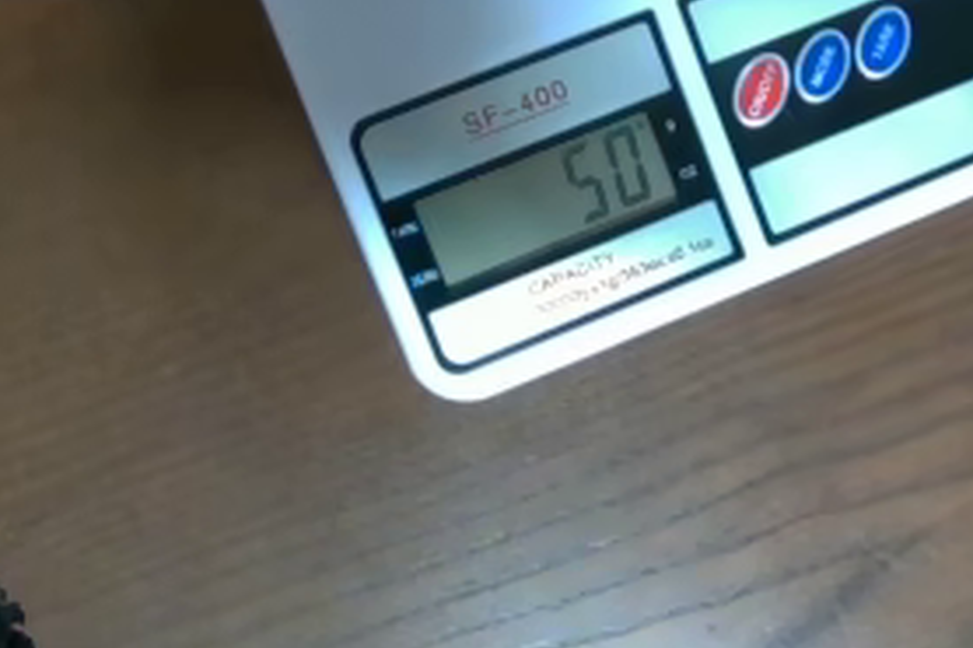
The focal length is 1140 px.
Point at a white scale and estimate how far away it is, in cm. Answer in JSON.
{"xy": [656, 92], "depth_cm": 24.0}
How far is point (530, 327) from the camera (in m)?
0.237
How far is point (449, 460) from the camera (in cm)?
25.0
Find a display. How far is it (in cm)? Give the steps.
Location: (586, 183)
Edges: (428, 245), (663, 155)
Size in the image = √((663 - 428)² + (245 - 155)²) = 252 px
Real size ≈ 5.3 cm
Distance from the camera = focal length × real size / size in the image = 1140 × 5.3 / 252 = 24.0 cm
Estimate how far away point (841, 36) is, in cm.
24.4
